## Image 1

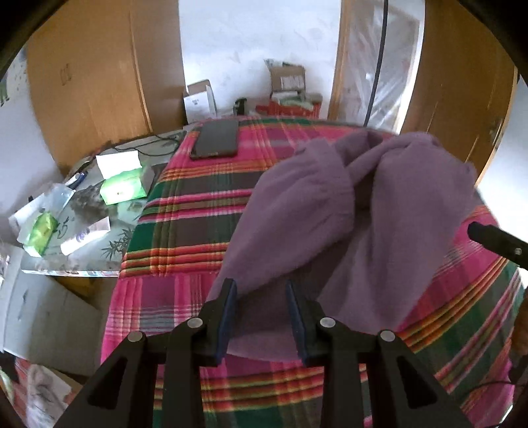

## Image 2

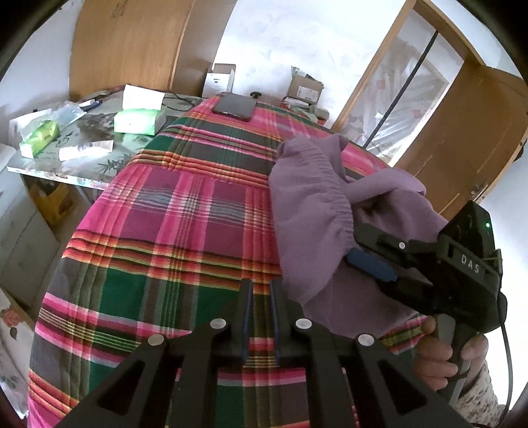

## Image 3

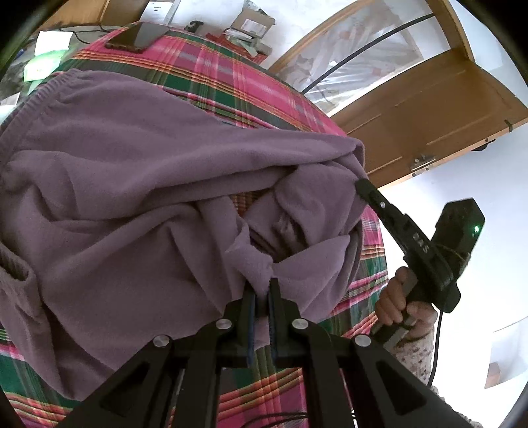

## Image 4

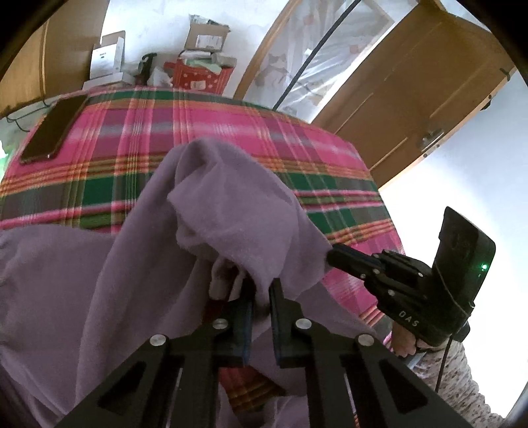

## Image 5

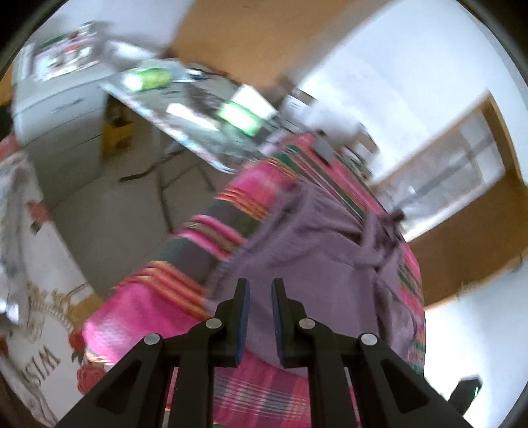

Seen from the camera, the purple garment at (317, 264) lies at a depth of 26.4 centimeters.
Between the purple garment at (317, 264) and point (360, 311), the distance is 12.2 centimeters.
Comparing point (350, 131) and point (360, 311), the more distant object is point (350, 131).
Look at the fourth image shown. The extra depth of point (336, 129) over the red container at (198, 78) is 67.5 centimeters.
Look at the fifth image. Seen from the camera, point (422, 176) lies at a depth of 140.2 centimeters.
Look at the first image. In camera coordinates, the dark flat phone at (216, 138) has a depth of 33.3 centimeters.
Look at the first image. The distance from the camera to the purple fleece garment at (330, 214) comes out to 15.8 centimeters.
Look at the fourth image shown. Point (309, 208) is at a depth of 29.4 centimeters.
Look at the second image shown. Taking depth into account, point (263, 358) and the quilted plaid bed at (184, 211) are 14.9 centimeters apart.
